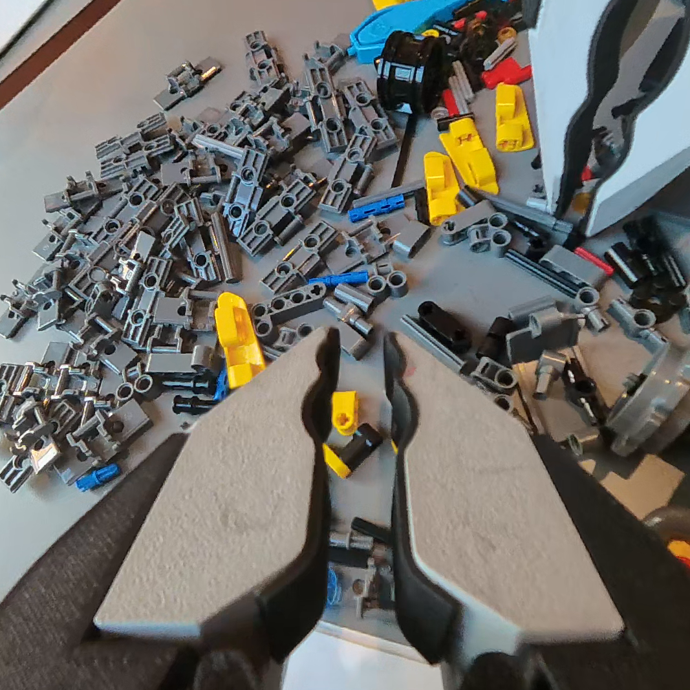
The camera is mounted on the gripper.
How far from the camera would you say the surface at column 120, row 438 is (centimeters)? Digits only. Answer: 19.7
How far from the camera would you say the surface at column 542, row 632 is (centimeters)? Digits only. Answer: 6.0
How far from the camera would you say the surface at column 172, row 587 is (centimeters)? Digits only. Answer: 6.7
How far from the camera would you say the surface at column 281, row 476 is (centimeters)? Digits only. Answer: 8.5
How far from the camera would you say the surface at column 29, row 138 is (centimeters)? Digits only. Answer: 29.6
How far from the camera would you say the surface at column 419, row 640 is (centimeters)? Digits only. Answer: 7.3
